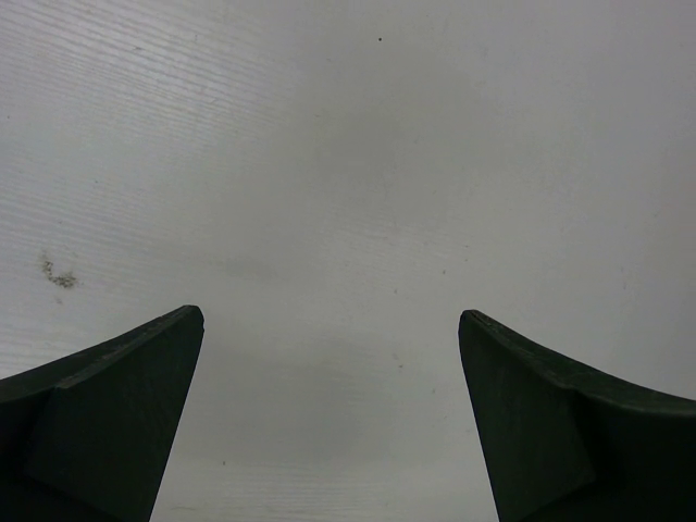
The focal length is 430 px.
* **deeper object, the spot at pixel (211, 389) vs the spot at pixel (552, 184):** the spot at pixel (552, 184)
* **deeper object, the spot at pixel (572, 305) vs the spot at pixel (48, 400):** the spot at pixel (572, 305)
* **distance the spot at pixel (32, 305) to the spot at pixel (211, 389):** 106 millimetres
